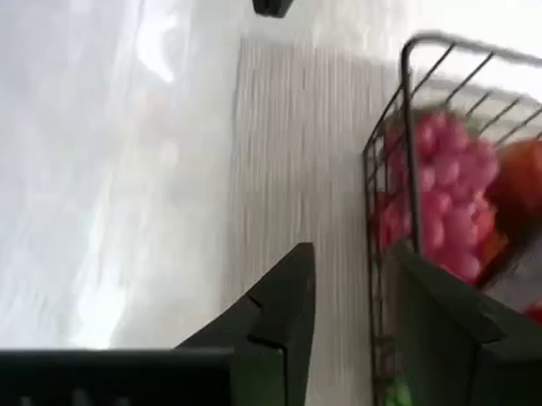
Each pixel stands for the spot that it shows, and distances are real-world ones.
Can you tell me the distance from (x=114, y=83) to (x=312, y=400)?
0.852 feet

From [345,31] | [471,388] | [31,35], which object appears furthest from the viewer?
[345,31]

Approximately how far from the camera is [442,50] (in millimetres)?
371

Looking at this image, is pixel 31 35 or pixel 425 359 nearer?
pixel 425 359

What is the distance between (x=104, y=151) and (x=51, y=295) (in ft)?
0.318

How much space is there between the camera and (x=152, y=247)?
285mm

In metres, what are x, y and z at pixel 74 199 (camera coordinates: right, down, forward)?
(-0.125, -0.002, 0.283)

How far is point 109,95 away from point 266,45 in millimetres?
125

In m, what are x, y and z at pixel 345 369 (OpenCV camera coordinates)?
(0.053, 0.117, 0.288)

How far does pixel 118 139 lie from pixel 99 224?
0.059m

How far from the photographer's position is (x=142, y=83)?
31.0 centimetres

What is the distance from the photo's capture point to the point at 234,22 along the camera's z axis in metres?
0.336

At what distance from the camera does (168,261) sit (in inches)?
11.20

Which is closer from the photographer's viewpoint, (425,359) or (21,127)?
(425,359)

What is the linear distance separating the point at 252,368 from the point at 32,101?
30.5 centimetres

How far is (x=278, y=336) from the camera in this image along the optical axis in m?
0.062

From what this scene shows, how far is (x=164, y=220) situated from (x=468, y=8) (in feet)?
1.159

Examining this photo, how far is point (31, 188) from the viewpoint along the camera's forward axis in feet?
0.919

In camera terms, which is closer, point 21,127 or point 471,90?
point 21,127

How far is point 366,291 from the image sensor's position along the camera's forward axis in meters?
0.304

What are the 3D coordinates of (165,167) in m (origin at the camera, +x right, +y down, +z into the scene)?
(-0.072, -0.025, 0.298)

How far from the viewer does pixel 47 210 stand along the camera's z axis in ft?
0.916

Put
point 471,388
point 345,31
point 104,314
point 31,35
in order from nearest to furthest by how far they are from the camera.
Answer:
point 471,388, point 104,314, point 31,35, point 345,31
